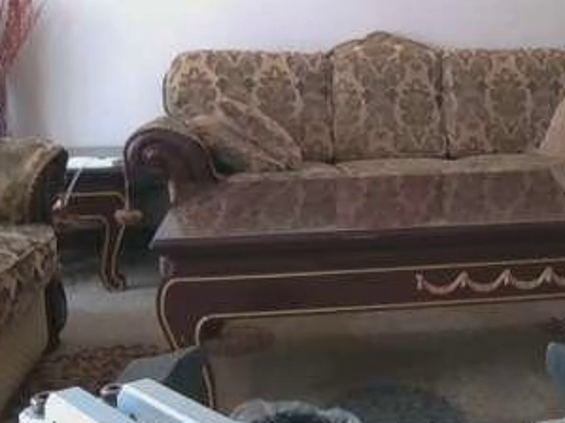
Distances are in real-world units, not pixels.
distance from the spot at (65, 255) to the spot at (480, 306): 1.86 meters
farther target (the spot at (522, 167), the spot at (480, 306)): the spot at (522, 167)
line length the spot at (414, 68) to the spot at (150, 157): 1.31 meters
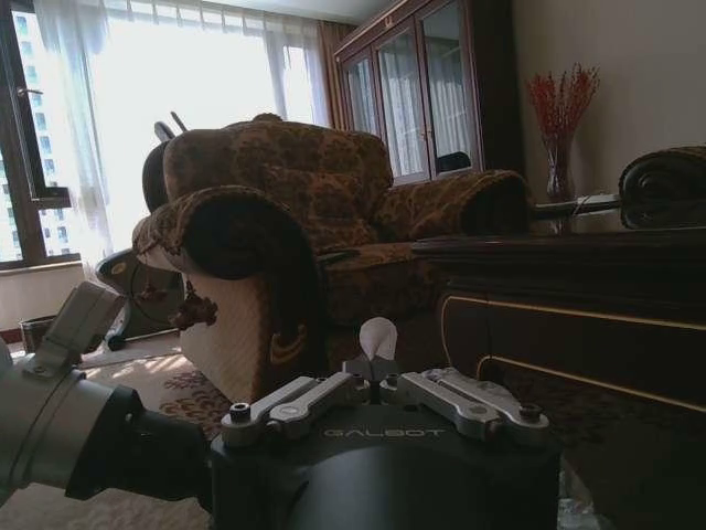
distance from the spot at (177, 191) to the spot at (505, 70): 2.20 meters
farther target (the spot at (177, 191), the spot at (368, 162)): the spot at (368, 162)
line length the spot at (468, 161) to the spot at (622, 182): 1.31 meters
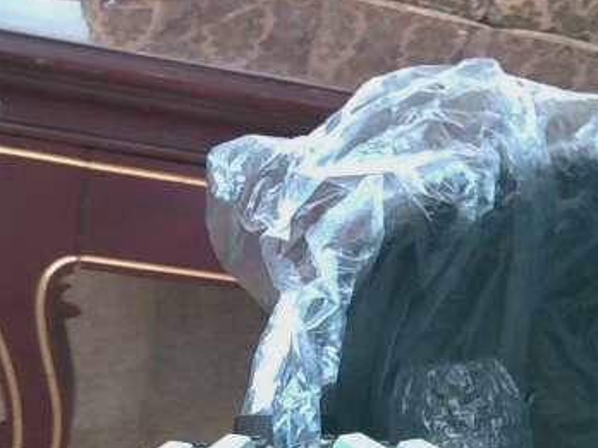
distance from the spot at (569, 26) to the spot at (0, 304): 2.10 meters
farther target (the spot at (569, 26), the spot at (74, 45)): the spot at (569, 26)
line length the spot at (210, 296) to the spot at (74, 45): 0.71 meters
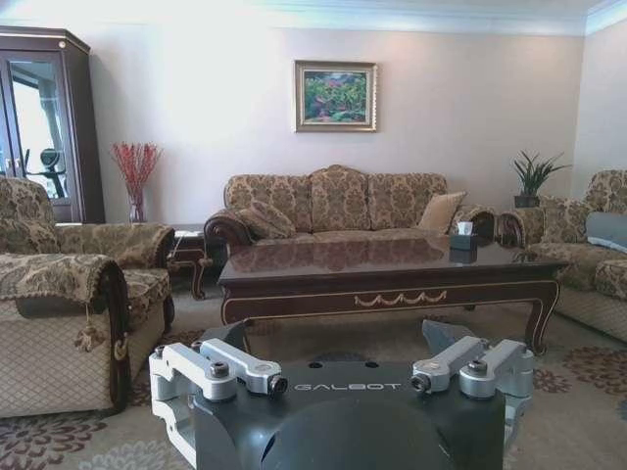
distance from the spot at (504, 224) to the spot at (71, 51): 3.50 meters
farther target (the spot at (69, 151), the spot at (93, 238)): the spot at (69, 151)
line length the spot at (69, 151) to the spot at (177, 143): 0.84 meters
